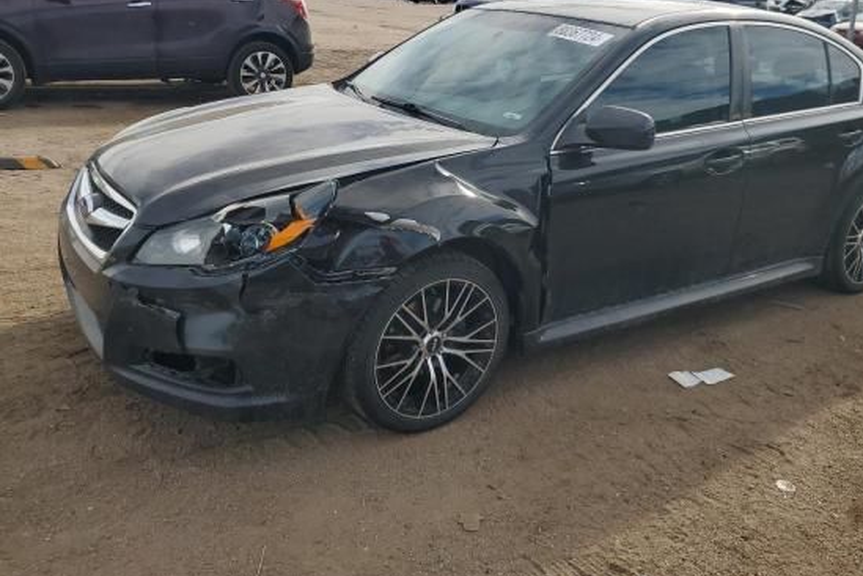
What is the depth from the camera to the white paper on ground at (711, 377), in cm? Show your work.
Edges: (697, 379), (732, 373)
Real span parallel to the image plane ~ 17.4 cm
Span in the image = sqrt((732 - 697)**2 + (379 - 373)**2) = 36 px
Focal length ~ 820 px
Distance from the camera = focal length * real span / span in the image = 820 * 17.4 / 36 = 396.3 cm
